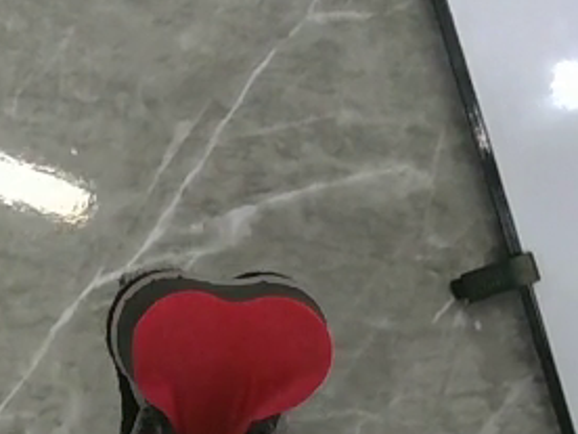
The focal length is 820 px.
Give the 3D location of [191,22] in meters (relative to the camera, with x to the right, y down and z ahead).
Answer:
(-0.041, -0.080, 0.355)

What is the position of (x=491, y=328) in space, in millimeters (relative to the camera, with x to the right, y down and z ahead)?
(93, 52, 379)

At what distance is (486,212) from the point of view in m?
0.384

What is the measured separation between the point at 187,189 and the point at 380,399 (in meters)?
0.125

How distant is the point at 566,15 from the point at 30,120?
213 millimetres

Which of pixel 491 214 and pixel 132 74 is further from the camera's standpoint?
pixel 491 214

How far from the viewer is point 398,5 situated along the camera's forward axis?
0.382 metres

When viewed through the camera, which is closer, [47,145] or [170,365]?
[170,365]

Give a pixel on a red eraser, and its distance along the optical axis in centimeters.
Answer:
(220,357), 13.0 centimeters

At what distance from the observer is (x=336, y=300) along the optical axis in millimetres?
360

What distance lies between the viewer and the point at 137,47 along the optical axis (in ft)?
1.142

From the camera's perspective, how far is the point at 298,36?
368mm

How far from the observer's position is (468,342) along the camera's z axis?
14.77 inches

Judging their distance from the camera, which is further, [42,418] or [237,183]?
[237,183]

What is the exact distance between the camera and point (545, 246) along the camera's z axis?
0.352 metres

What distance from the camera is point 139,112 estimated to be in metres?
0.345

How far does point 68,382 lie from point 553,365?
0.206 meters

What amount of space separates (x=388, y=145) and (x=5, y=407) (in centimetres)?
19.9
